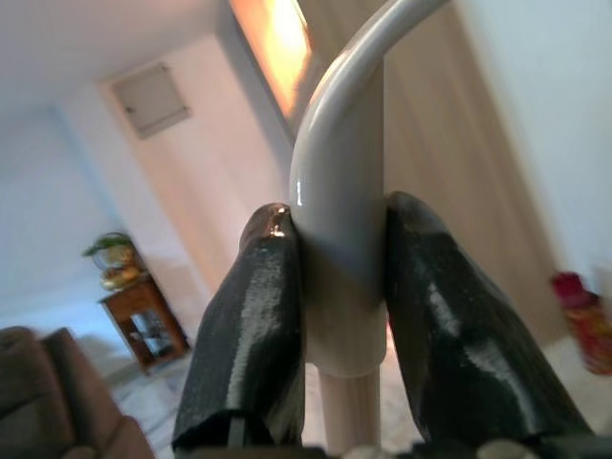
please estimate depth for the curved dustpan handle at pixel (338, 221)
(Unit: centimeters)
7.8
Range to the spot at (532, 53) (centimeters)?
93.8
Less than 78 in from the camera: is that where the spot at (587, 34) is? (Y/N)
Y
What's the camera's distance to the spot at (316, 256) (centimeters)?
8.2
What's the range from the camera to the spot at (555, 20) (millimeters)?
863
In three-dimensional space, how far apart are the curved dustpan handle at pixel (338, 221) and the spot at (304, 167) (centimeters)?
1.3
